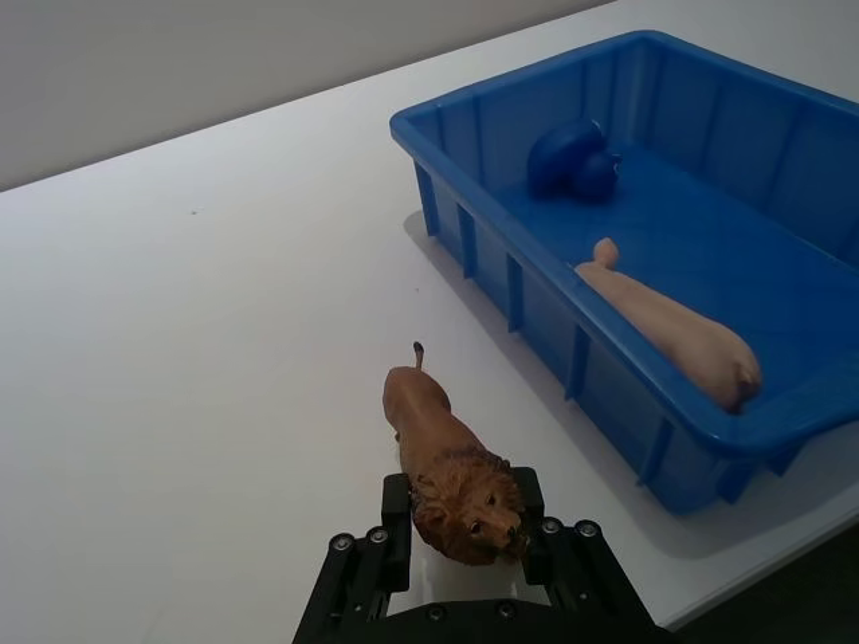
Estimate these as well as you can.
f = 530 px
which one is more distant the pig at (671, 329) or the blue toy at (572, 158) The blue toy
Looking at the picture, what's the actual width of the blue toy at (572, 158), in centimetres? 5.1cm
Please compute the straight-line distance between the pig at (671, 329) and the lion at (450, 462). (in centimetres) 8.7cm
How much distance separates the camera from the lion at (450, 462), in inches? 6.3in
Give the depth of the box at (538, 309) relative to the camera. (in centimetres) 21.7cm
